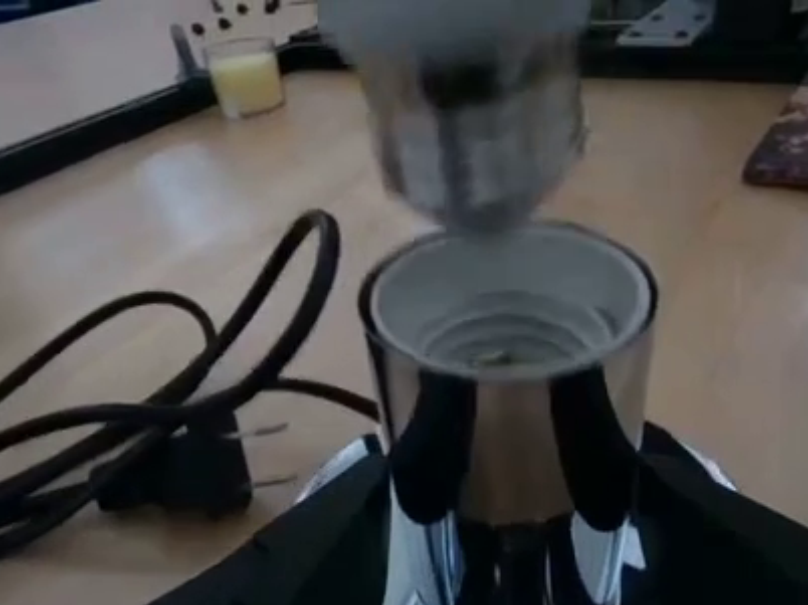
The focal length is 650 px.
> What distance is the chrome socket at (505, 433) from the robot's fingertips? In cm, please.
3cm
